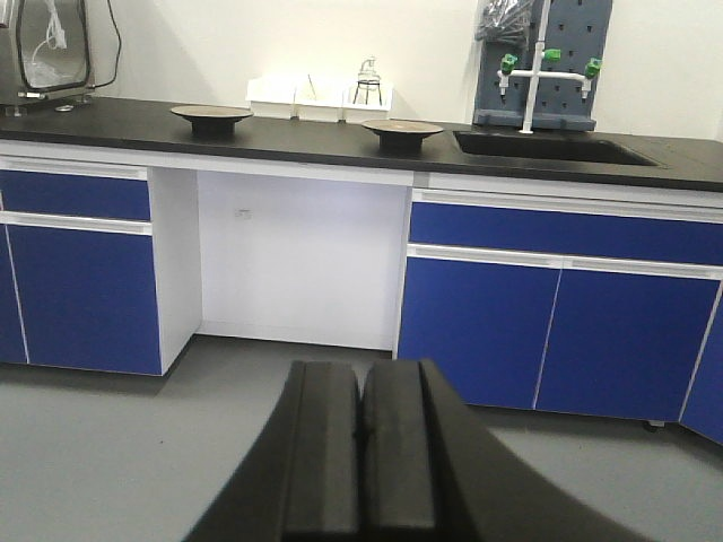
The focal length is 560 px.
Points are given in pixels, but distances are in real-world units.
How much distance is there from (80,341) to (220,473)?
58.1 cm

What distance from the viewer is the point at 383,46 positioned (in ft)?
6.46

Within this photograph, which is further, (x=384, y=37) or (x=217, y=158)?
(x=384, y=37)

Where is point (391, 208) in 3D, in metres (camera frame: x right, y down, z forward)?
(0.098, -0.145, 1.789)

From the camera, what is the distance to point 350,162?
4.444 ft

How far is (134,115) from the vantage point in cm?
172.3

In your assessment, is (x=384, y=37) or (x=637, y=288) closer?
(x=637, y=288)

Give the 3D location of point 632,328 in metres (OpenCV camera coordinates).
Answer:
(0.711, 0.196, 1.476)

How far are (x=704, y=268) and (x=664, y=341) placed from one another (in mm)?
218

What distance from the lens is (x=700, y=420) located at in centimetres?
153.7

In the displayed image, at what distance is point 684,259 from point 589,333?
295 millimetres

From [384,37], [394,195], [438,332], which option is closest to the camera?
[438,332]

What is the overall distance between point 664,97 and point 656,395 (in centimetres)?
106.9

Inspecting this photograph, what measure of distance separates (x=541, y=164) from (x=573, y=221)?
0.534ft

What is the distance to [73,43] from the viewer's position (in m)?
1.84

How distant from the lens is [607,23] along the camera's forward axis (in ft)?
6.16

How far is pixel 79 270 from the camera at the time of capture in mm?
1532

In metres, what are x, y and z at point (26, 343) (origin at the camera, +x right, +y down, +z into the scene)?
(-0.966, 0.261, 1.628)

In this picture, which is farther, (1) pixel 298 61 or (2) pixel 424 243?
(1) pixel 298 61

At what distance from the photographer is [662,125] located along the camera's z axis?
2.02 metres

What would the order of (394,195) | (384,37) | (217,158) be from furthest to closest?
(384,37) → (394,195) → (217,158)

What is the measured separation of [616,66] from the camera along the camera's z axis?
1955 millimetres

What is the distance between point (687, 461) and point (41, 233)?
6.060 feet
